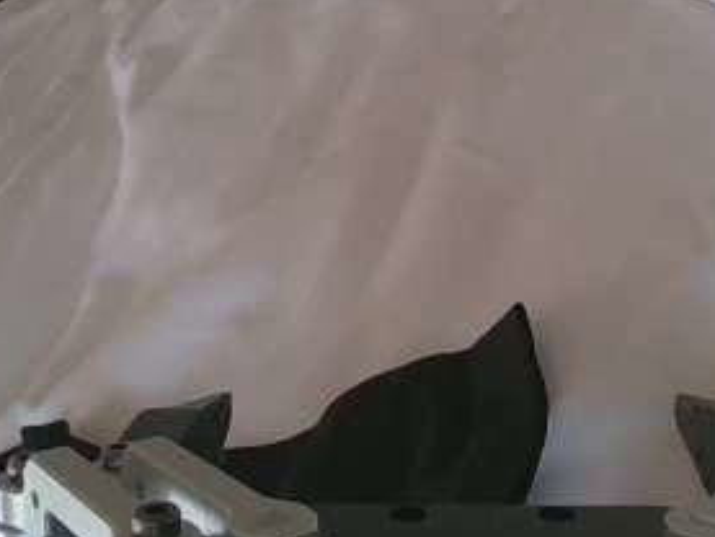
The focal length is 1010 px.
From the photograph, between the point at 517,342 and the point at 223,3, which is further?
the point at 223,3

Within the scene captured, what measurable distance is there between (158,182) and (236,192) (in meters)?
0.079

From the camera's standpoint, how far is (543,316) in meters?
0.252

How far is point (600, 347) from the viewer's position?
234mm

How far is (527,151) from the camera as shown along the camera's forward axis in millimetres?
302

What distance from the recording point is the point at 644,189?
26.1 centimetres

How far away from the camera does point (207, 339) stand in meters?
0.345

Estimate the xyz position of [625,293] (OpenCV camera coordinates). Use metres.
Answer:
(0.064, 0.006, 0.240)

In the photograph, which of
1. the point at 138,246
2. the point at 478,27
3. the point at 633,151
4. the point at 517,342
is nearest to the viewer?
the point at 517,342

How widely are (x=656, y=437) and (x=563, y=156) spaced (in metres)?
0.106

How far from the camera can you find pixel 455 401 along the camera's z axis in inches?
9.73

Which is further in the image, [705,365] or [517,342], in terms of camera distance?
[517,342]

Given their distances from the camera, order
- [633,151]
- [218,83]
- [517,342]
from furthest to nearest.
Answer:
1. [218,83]
2. [633,151]
3. [517,342]

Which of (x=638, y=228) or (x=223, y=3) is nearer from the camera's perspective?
(x=638, y=228)

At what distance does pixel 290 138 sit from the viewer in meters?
0.428

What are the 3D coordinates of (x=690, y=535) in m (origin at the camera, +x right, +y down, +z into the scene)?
(0.040, 0.032, 0.122)

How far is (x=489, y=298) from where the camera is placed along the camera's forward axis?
0.881 ft

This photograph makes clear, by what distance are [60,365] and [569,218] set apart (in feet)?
0.794

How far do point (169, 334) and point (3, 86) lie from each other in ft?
2.149

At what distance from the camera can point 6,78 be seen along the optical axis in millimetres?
962

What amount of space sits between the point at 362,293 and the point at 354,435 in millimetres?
57

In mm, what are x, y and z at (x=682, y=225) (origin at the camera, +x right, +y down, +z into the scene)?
(80, -11, 244)
